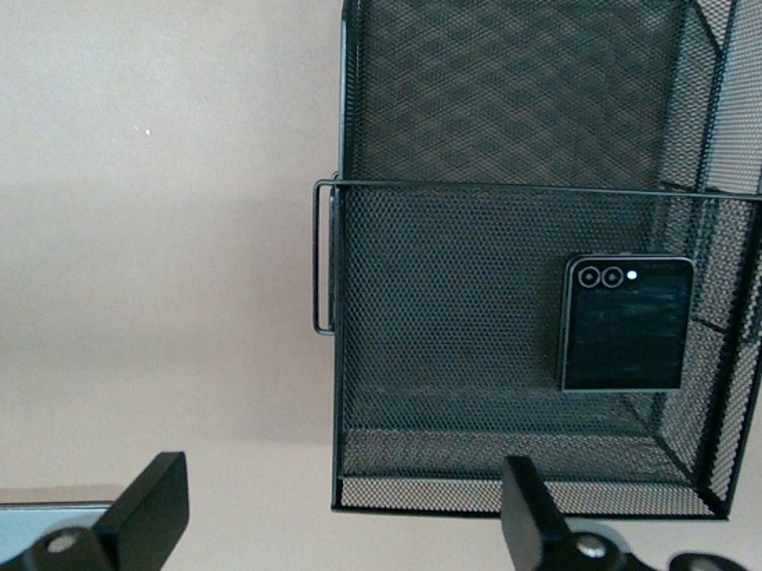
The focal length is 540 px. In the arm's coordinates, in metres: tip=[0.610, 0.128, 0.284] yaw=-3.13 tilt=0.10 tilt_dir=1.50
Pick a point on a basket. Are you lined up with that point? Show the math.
Basket: at (534, 342)
Spot straight below the gripper: (366, 317)
Offset right in the picture ~ 0.102 m
Offset up in the picture ~ -0.016 m
Picture right, in the arm's axes = (cos(yaw), sin(yaw)) = (cos(-3.13), sin(-3.13)) = (-1.000, -0.012)
Picture up, in the arm's axes = (-sin(yaw), cos(yaw)) = (0.012, -1.000)
Move = offset right * picture right + offset up * picture up = 0.102 * (-1.000, -0.012) + (-0.016) * (0.012, -1.000) = (-0.102, 0.015) m
Target = tip + move = (0.610, 0.128) + (-0.102, 0.015) = (0.508, 0.143) m
Distance to move = sqrt((-0.102)**2 + 0.015**2) = 0.103 m
Lined up (within 0.02 m)? 0.103 >= 0.02, so no
